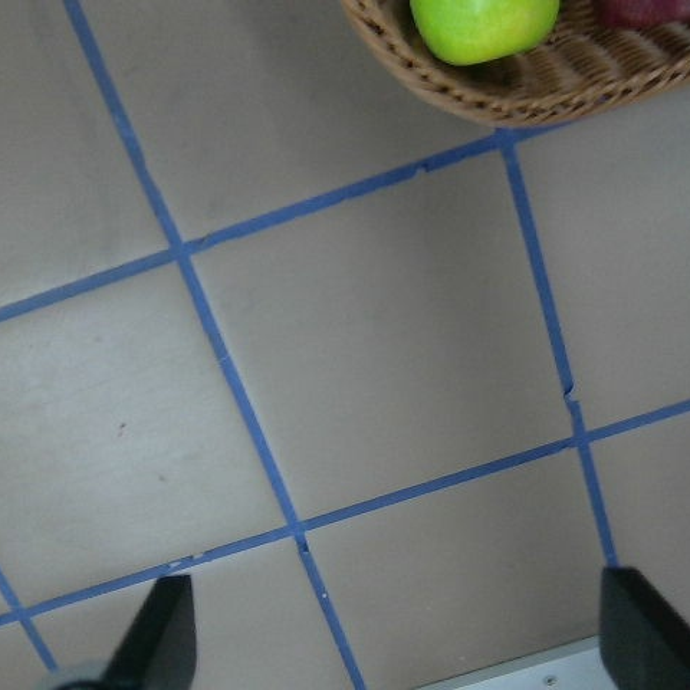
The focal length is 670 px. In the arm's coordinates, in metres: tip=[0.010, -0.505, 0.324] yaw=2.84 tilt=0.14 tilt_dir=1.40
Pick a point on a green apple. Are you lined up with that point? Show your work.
Green apple: at (466, 32)
Going straight down, the gripper lands at: (352, 312)
Error right in the picture ≈ 0.061 m
Error up in the picture ≈ 0.168 m
Picture right, in the arm's axes = (cos(yaw), sin(yaw)) = (cos(2.84), sin(2.84)) = (-0.955, 0.297)
Picture up, in the arm's axes = (-sin(yaw), cos(yaw)) = (-0.297, -0.955)
Move = error right × picture right + error up × picture up = 0.061 × (-0.955, 0.297) + 0.168 × (-0.297, -0.955) = (-0.108, -0.142) m
New position = tip + move = (0.010, -0.505) + (-0.108, -0.142) = (-0.098, -0.647) m
Distance to move = √((-0.108)² + (-0.142)²) = 0.178 m
Lined up (within 0.02 m)? 0.178 ≥ 0.02, so no
